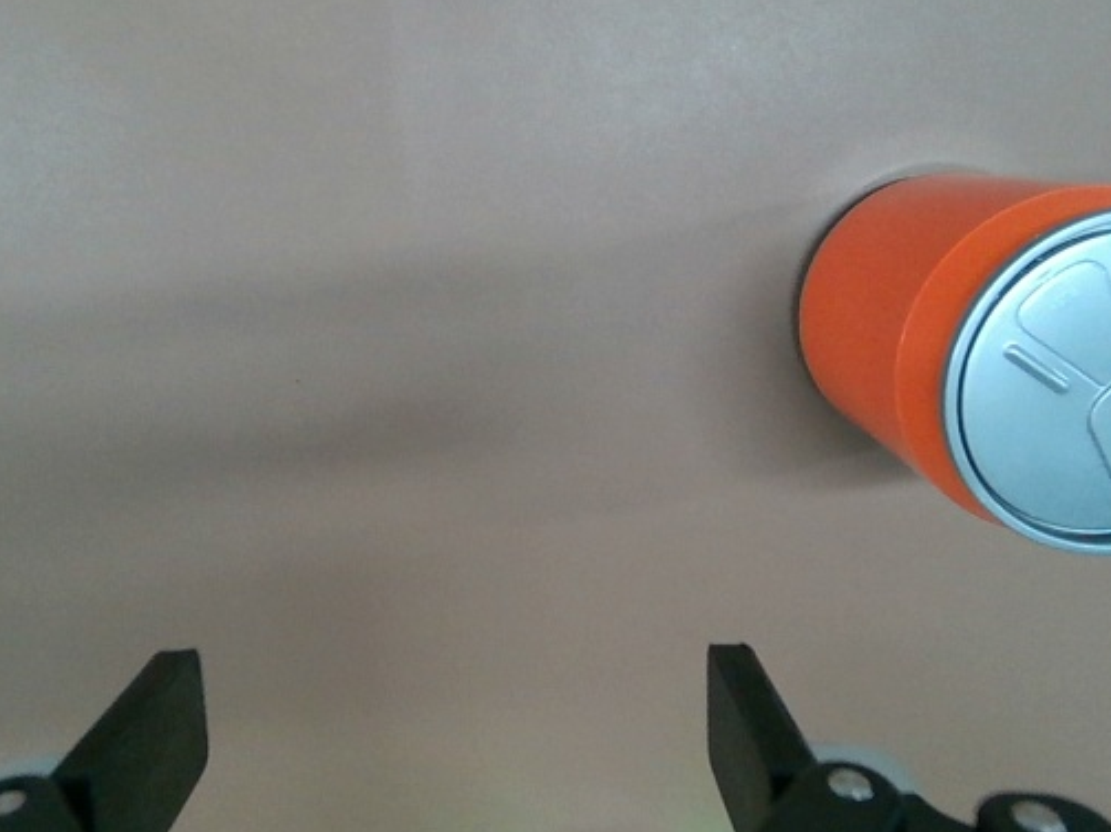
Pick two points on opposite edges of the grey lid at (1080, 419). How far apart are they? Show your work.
Real size: about 15.8 cm
Endpoints: (1080, 221), (1080, 548)
Size in pixels = 548 - 221 = 327 px
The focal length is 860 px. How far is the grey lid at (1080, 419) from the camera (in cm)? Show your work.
Distance from the camera = focal length * real size / size in pixels = 860 * 15.8 / 327 = 41.6 cm
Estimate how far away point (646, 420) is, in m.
0.610
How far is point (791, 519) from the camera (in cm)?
62.3
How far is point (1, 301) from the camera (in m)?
0.606
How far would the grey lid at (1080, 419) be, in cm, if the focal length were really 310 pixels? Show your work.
Distance from the camera = focal length * real size / size in pixels = 310 * 15.8 / 327 = 15.0 cm
